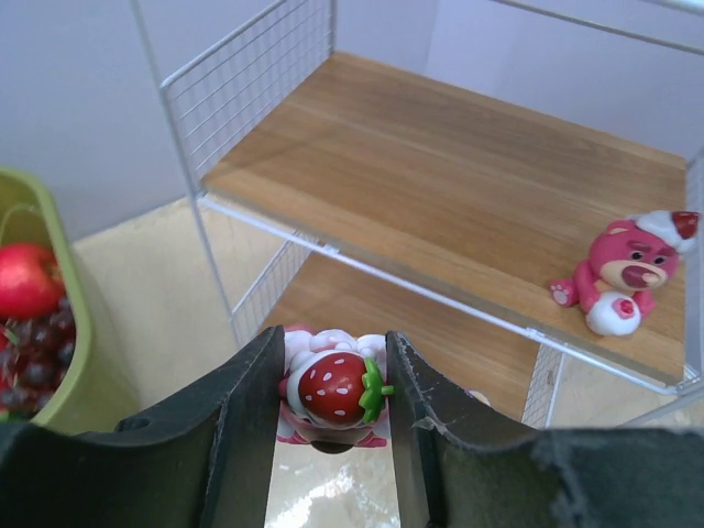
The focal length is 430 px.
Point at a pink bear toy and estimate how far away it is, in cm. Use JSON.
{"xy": [634, 257], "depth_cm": 19.0}
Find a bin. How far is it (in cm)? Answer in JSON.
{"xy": [96, 395], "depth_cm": 31.3}
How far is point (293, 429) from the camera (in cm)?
13.5
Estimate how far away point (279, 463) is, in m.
0.41
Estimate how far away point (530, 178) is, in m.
0.29
